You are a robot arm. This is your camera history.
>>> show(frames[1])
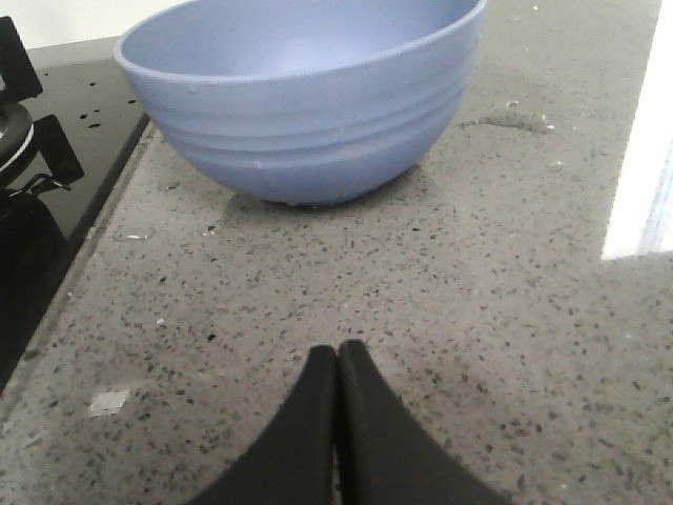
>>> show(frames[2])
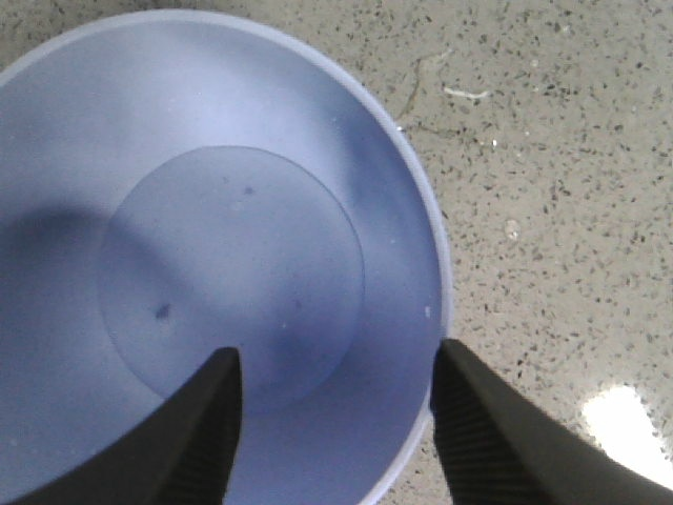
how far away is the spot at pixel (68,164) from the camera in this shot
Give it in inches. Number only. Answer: 6.9
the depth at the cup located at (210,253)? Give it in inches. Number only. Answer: 7.8
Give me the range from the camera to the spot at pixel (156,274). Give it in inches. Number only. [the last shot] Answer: 7.8
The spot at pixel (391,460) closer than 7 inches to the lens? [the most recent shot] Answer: yes
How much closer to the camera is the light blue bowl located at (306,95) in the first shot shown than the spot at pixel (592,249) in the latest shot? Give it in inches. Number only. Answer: 1.6
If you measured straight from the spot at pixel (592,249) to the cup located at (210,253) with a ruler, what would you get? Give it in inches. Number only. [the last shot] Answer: 5.7
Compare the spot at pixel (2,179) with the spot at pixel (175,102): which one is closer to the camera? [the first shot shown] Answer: spot at pixel (175,102)
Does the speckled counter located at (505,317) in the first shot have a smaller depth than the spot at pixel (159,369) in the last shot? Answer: yes
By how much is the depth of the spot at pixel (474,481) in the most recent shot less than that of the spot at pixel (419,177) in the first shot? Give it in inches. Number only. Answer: 6.0
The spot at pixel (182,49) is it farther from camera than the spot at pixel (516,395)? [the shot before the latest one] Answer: yes
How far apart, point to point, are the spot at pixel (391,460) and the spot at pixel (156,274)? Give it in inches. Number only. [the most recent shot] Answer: 4.4
